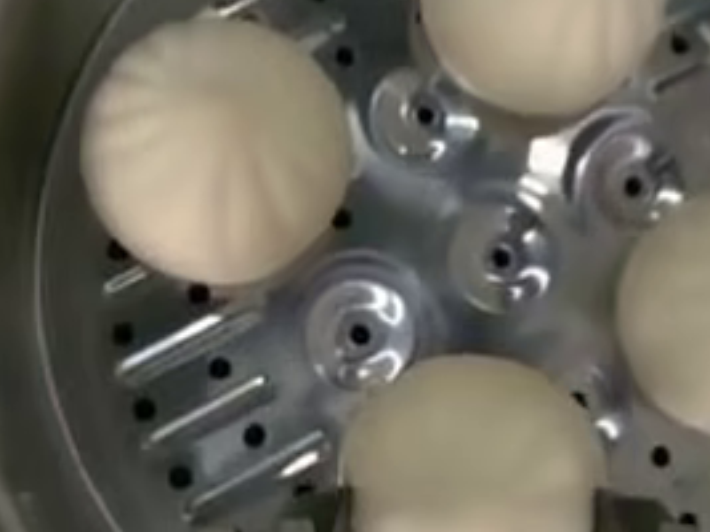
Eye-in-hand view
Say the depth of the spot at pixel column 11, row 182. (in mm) 238 mm
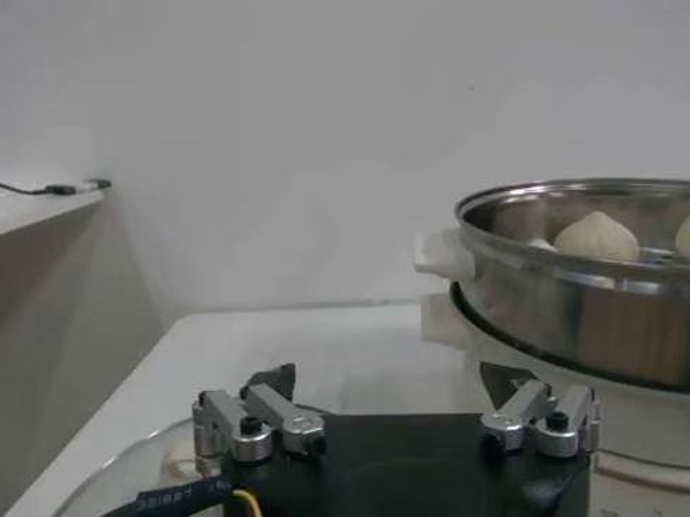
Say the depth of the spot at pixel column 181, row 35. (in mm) 636 mm
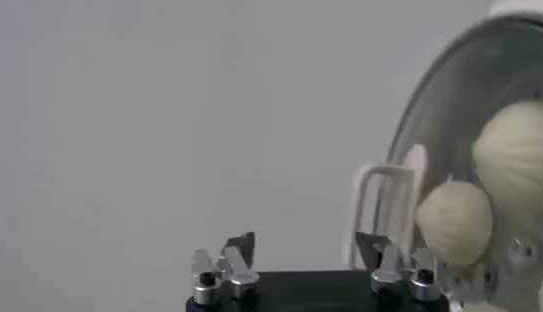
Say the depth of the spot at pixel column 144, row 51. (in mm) 543 mm
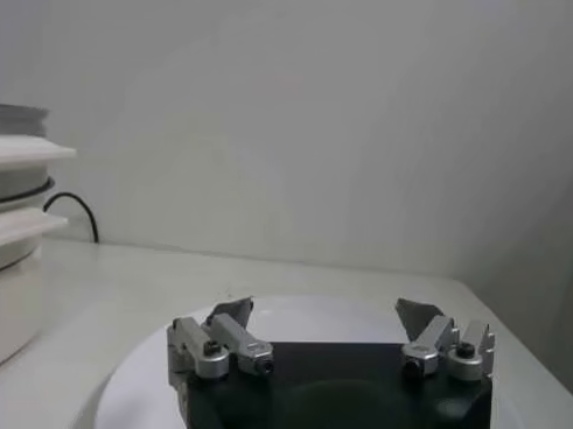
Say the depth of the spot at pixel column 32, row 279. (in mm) 365 mm
